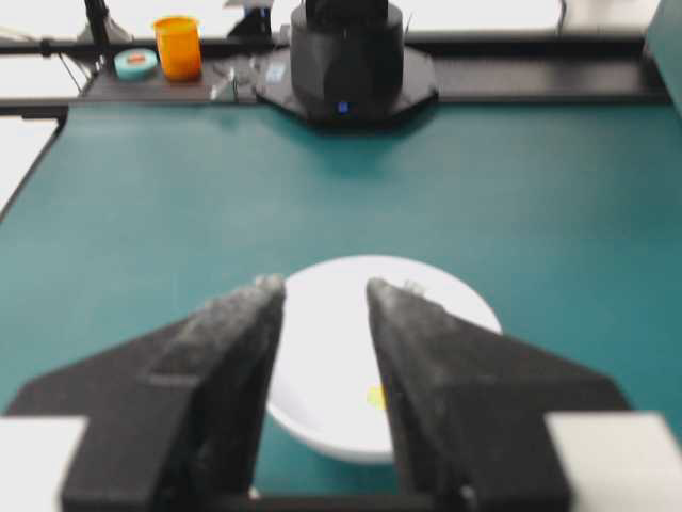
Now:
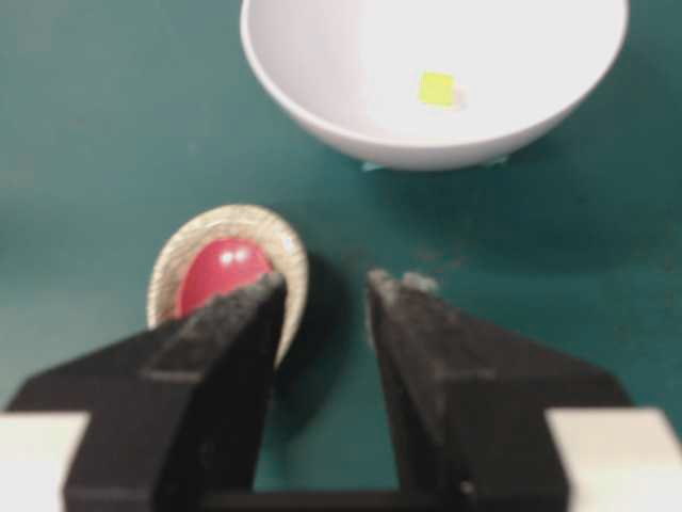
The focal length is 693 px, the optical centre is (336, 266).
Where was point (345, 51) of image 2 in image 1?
[309, 364]
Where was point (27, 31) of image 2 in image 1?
[64, 319]
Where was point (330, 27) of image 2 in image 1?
[300, 346]
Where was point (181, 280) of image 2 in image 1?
out of view
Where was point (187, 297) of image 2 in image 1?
out of view
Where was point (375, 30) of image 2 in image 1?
[333, 348]
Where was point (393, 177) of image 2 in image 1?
[338, 464]
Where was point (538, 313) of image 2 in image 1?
out of view
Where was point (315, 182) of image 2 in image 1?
[278, 464]
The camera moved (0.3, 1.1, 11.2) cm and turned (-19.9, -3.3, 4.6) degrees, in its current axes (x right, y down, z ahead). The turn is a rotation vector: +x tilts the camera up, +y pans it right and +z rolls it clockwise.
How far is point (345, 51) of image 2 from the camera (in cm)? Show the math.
Same point in image 1: (309, 364)
Lens distortion: small
With the camera's turn undone = (309, 364) rotated by (19.9, 3.3, -4.6) degrees = (347, 121)
Disparity in y = 121 - 51 = 70 px
Pixels from centre = 121 - 266 = -145 px
Depth = (focal length * move down - pixels from centre * move ahead) / disparity = (693 * 1.1 - (-145) * 11.2) / 70 = (762.3 - (-1624)) / 70 = 2386.3 / 70 = 34.1 cm
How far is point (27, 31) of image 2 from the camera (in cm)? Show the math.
Same point in image 1: (64, 319)
Lens distortion: small
With the camera's turn undone = (64, 319) rotated by (19.9, 3.3, -4.6) degrees = (98, 96)
Disparity in x = 98 - 27 = 71 px
Pixels from centre = 98 - 336 = -238 px
Depth = (focal length * move right - pixels from centre * move ahead) / disparity = (693 * 0.3 - (-238) * 11.2) / 71 = (207.9 - (-2665.6)) / 71 = 2873.5 / 71 = 40.5 cm
